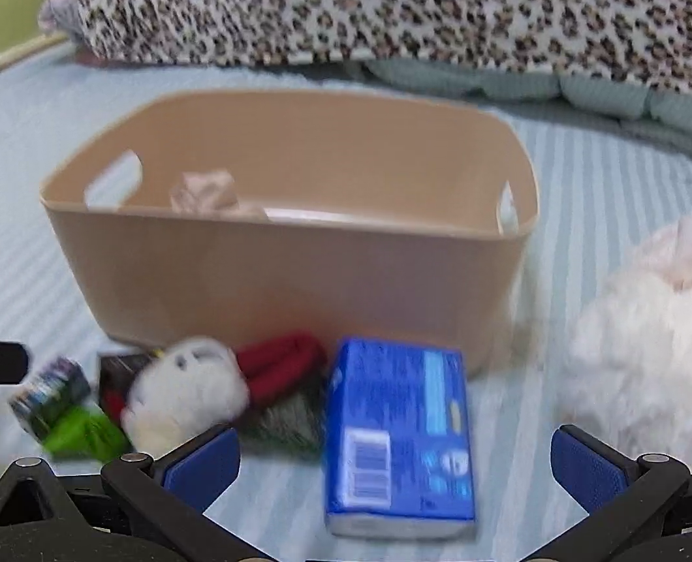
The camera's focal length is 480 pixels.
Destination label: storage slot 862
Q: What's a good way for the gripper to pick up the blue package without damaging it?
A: Close the jaws gently on its two long sides, since a soft pack can be crushed by a hard squeeze.
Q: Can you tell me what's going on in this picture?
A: A gripper's two jaws reach toward a blue package and some plush items in front of a tan bin on a striped bed cover.
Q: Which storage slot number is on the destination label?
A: Slot 862
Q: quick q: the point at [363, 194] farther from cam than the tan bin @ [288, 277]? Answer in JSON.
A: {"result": true}
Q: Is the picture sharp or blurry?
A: Somewhat blurry
